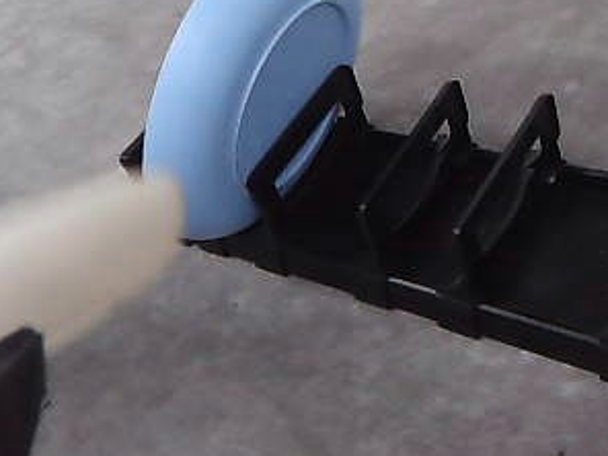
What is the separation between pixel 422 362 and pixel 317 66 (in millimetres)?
178

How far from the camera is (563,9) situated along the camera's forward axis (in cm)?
64.1

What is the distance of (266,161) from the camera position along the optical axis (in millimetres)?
520

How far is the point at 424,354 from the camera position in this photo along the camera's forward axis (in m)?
0.491

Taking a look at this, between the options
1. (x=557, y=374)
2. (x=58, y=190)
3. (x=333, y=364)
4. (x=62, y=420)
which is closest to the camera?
(x=557, y=374)

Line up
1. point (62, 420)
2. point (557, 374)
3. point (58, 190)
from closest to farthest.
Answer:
point (557, 374) → point (62, 420) → point (58, 190)

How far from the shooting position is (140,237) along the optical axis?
16.68 inches

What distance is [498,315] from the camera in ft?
1.532

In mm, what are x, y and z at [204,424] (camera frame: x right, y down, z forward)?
(-52, 103, 509)

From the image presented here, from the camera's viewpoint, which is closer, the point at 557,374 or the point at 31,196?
the point at 557,374

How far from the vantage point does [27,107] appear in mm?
808

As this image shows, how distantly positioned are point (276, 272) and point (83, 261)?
0.619 feet

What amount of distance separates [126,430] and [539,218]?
0.837ft

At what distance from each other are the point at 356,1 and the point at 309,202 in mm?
126

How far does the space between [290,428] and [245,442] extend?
0.081 feet

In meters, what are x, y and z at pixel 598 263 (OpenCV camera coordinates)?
(0.154, 0.019, 0.483)

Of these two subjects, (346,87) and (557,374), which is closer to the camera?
(557,374)

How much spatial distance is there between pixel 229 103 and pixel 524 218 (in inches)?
7.06

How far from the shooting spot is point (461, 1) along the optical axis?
0.692 m

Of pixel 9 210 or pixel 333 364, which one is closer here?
pixel 333 364

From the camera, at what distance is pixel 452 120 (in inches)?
20.84

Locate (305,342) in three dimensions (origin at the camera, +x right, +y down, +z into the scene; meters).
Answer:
(0.001, 0.063, 0.524)

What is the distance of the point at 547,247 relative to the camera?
1.647 ft
